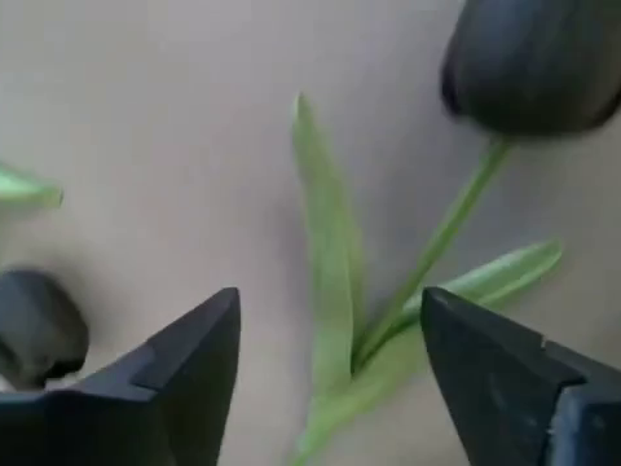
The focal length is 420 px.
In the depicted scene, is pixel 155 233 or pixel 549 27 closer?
pixel 549 27

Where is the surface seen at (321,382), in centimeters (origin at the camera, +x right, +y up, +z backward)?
(0.4, -4.9, -13.7)

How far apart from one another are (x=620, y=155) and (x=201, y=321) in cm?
10.1

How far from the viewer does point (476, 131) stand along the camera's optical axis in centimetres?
10.6

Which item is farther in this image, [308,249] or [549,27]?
[308,249]

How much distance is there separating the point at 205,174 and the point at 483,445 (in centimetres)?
10.4

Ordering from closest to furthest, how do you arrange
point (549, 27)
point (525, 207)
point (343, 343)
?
point (549, 27) → point (525, 207) → point (343, 343)

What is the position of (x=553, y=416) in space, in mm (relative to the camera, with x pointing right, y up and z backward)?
(35, -27, -61)

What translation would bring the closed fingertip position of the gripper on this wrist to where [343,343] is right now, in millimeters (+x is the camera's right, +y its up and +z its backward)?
(2, -15, -20)

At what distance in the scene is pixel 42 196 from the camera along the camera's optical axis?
6.15 inches

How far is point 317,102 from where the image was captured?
11.6cm

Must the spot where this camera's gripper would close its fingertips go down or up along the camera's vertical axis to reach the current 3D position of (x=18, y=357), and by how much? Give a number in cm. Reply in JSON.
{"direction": "down", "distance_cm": 2.3}

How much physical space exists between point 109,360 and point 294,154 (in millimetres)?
122

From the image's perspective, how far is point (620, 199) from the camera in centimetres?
10.0

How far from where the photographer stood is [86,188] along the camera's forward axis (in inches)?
5.92

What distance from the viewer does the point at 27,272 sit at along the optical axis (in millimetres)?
146

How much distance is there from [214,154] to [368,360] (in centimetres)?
8.0

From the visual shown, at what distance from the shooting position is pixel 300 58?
0.114 metres

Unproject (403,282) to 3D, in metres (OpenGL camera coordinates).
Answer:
(0.027, -0.015, -0.123)

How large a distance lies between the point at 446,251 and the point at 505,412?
0.169 feet

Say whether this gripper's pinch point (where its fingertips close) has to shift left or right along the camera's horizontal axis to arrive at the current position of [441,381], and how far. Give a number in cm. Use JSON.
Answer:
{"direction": "right", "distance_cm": 2.2}

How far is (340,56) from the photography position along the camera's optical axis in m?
0.111

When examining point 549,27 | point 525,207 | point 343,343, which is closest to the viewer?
point 549,27

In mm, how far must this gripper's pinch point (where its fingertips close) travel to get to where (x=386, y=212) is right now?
29

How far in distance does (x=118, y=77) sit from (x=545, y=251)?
5.37 inches

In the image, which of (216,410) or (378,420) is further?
(378,420)

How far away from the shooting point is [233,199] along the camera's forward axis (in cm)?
13.3
